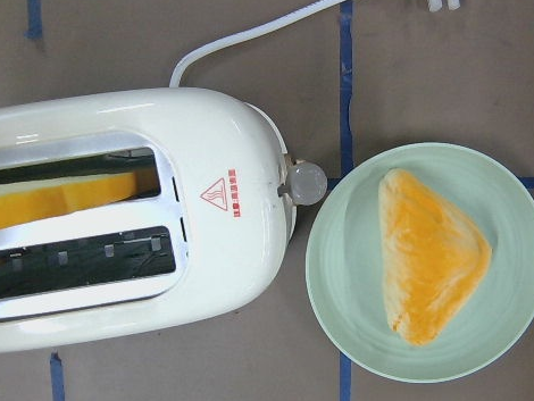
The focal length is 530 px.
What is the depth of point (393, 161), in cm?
41.9
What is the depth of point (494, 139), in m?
0.436
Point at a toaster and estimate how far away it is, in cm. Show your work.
Pixel: (132, 210)
Opposite edges: (127, 90), (155, 328)
Span in the image = √((155 - 127)² + (328 - 90)²) = 240 px
Physical span ≈ 12.7 cm
Depth = focal length × physical span / span in the image = 530 × 12.7 / 240 = 28.0 cm
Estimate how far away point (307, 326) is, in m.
0.451
